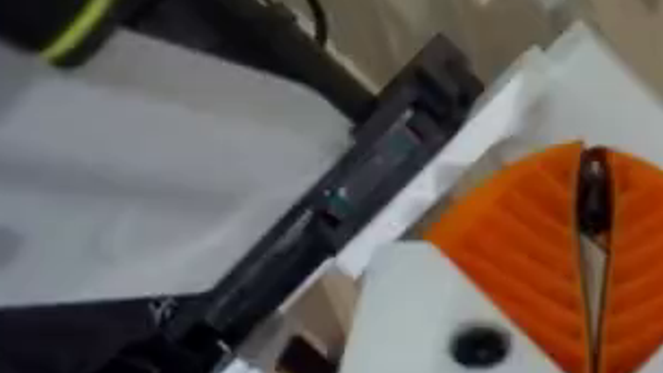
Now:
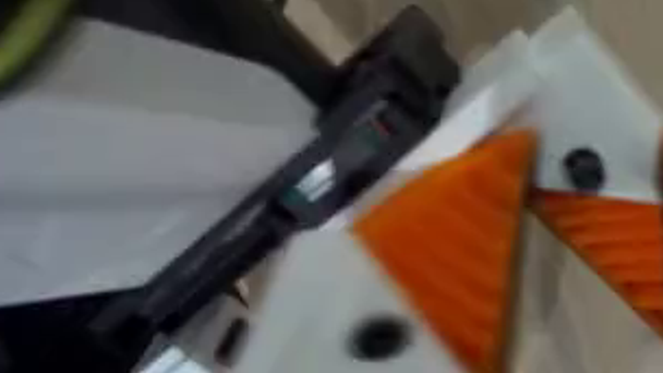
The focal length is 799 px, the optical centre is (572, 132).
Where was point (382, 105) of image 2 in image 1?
[410, 114]
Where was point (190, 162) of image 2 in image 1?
[244, 156]
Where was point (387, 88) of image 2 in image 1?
[412, 97]
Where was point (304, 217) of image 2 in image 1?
[347, 223]
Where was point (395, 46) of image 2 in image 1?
[420, 62]
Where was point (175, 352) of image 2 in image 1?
[240, 363]
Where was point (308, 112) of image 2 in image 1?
[344, 124]
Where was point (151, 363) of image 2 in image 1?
out of view
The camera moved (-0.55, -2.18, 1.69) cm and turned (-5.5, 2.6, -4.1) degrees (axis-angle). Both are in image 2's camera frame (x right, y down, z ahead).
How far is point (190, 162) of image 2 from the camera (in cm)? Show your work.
Same point in image 1: (244, 156)
Lens distortion: small
With the camera's turn undone = (244, 156) rotated by (5.5, -2.6, 4.1) degrees = (202, 54)
Shift in y = 54 − 162 = -108 px
Pixels from centre = 54 − 132 = -78 px
Depth = (focal length × move down − pixels from centre × move ahead) / shift = (799 × (-2.18) − (-78) × 1.69) / (-108) = (-1741.82 − (-131.82)) / (-108) = -1610 / (-108) = 14.9 cm
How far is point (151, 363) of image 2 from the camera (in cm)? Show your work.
Same point in image 1: out of view, so can't triangulate
Estimated depth ≈ 19.7 cm
